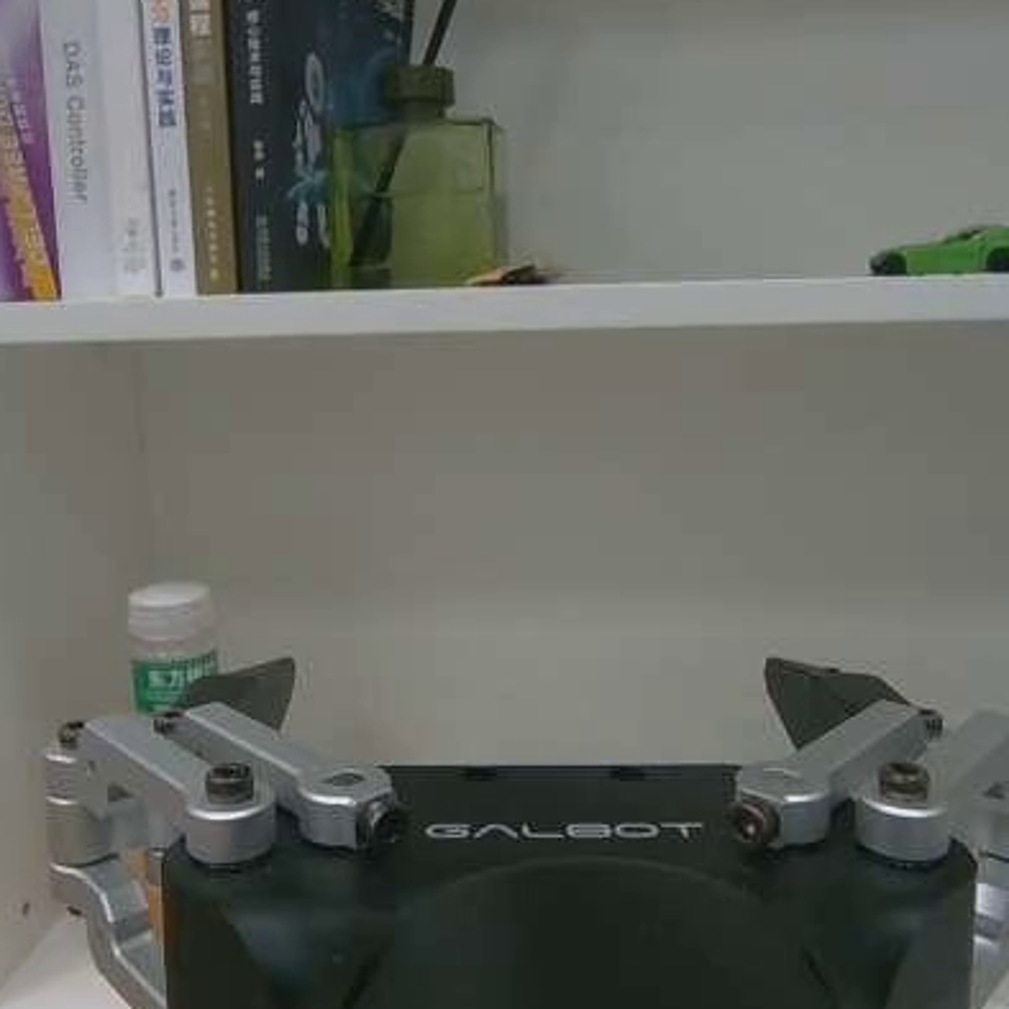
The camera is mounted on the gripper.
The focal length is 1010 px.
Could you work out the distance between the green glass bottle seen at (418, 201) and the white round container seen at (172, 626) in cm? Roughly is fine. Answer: 25
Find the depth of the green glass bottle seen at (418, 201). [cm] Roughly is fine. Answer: 52
